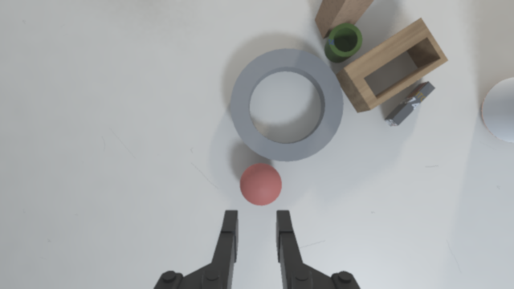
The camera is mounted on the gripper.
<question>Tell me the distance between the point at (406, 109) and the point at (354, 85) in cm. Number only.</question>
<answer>6.4</answer>
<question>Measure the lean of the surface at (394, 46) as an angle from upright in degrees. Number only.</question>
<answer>90</answer>
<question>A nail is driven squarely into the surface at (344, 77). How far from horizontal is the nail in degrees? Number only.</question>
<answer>1</answer>
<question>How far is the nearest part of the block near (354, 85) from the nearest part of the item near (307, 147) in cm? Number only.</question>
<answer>0.5</answer>
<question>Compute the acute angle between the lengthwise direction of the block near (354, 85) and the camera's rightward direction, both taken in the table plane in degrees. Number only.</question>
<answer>33</answer>
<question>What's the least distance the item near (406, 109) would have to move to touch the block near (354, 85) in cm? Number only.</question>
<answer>0.9</answer>
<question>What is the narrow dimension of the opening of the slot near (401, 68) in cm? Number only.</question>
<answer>2.3</answer>
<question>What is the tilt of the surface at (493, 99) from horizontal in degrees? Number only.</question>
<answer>90</answer>
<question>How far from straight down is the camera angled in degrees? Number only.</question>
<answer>3</answer>
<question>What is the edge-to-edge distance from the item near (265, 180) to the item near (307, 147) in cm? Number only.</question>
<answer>0.6</answer>
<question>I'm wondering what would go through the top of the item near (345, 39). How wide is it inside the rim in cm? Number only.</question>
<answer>2.3</answer>
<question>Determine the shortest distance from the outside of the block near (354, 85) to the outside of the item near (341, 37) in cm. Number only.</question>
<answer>0.6</answer>
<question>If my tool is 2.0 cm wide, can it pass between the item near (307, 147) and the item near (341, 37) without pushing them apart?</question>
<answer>no</answer>
